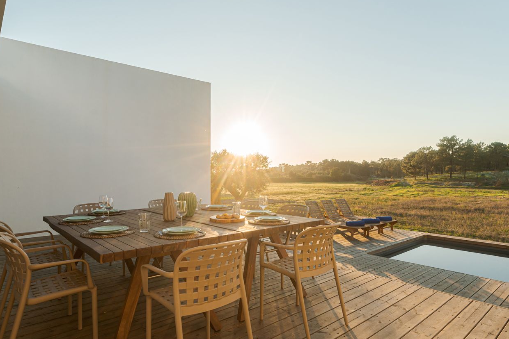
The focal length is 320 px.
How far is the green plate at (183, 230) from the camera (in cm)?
222.7
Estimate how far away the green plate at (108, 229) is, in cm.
234.6
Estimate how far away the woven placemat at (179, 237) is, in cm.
216.6
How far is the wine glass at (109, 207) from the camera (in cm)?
317.6
